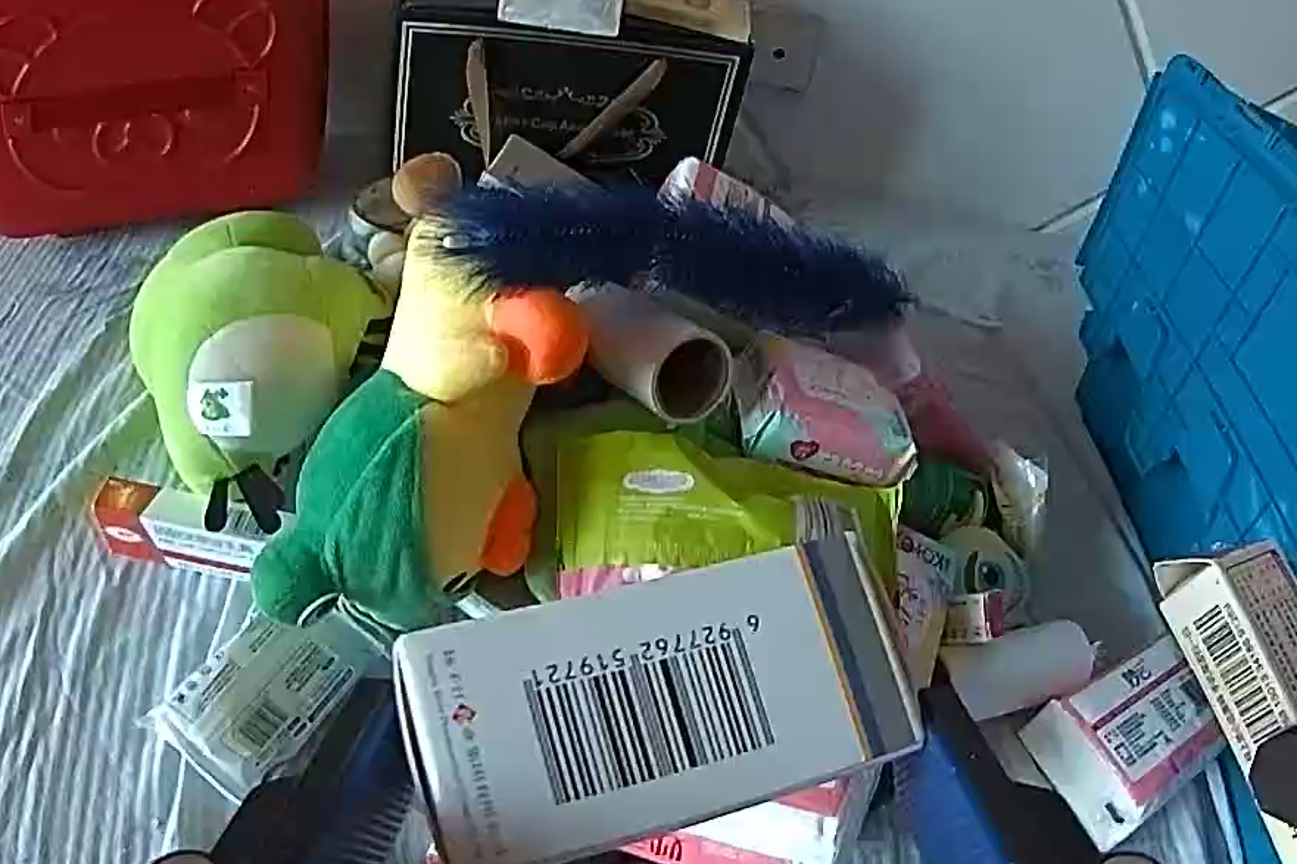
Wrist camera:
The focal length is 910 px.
Looking at the white barcode box at pixel (651, 714) and the red case at pixel (143, 66), the one that is larger in real life is the red case.
In this photo, the way the red case at pixel (143, 66) must go, left or right, to reach the white barcode box at pixel (651, 714) is right.
toward the white barcode box at pixel (651, 714), the camera-relative depth direction for the red case at pixel (143, 66): closer
The white barcode box at pixel (651, 714) is the target; the vertical direction the red case at pixel (143, 66) needs to travel in the image is down.
